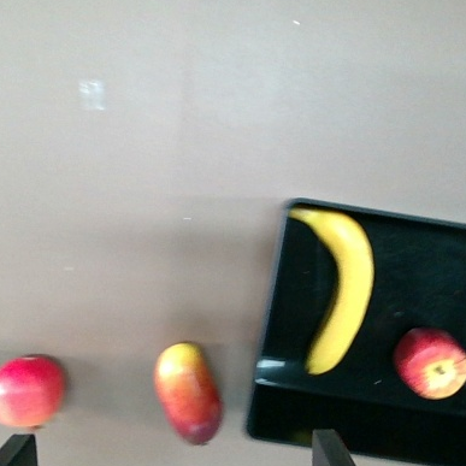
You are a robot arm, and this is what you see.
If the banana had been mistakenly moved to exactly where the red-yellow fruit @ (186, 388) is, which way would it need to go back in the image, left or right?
right

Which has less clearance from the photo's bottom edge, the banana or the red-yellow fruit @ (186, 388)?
the red-yellow fruit

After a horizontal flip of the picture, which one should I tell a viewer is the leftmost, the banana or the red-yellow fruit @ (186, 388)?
the banana

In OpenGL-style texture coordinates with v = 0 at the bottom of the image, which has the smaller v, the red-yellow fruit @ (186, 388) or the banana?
the red-yellow fruit

